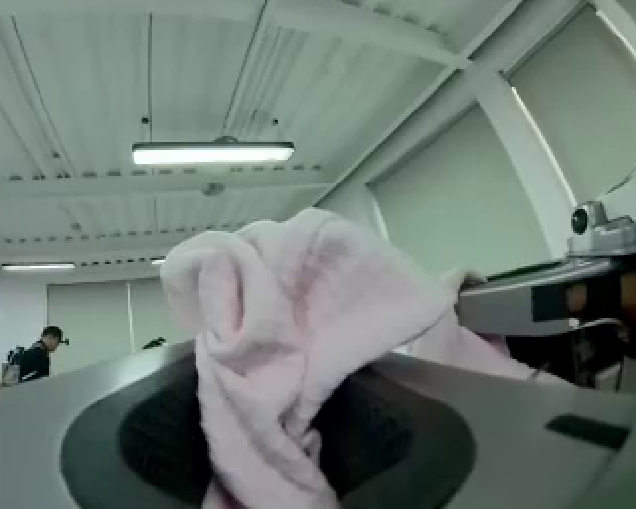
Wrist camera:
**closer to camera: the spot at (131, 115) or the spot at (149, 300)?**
spot at (131, 115)

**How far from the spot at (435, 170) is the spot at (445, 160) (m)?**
0.14

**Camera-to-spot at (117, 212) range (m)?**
3.12

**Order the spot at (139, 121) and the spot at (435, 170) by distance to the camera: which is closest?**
spot at (139, 121)

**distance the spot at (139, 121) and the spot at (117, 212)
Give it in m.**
1.83

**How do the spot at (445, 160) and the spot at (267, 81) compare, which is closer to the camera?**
spot at (267, 81)

